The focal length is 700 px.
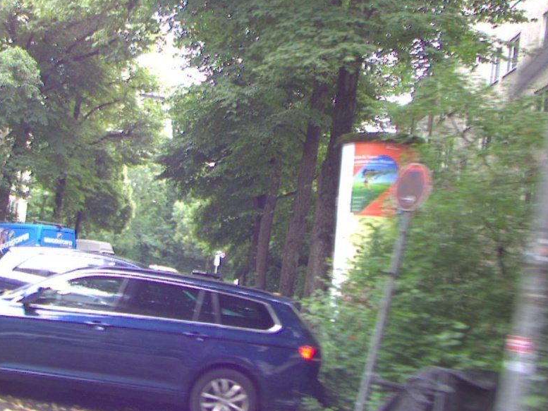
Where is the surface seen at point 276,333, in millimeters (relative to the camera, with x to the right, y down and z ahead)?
(14, 1233, 7015)

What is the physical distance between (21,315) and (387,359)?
11.9 ft

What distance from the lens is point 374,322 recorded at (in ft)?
25.1

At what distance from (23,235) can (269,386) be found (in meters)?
19.2

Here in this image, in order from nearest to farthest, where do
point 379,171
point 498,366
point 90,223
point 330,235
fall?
point 498,366 → point 379,171 → point 330,235 → point 90,223

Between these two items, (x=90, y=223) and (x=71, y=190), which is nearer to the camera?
(x=71, y=190)

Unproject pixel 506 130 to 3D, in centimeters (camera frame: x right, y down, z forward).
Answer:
(304, -93, 1017)

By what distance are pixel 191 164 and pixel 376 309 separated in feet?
99.1

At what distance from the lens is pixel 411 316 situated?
681 cm

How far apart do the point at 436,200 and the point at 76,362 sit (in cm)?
376

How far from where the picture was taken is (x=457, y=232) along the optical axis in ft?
26.1

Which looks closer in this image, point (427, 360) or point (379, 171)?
point (427, 360)

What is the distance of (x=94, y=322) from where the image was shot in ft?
21.8

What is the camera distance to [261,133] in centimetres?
2145

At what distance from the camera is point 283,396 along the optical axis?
22.5 feet

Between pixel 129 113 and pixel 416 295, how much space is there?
39.5m

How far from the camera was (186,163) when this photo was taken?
3715 centimetres

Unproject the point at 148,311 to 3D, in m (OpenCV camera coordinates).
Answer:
(-1.27, 1.04, 6.90)

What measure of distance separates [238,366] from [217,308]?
0.64 metres

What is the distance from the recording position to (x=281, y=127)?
24166 millimetres

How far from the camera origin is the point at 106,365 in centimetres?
663

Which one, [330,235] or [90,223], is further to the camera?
[90,223]

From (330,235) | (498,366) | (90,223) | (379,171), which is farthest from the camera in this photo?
(90,223)
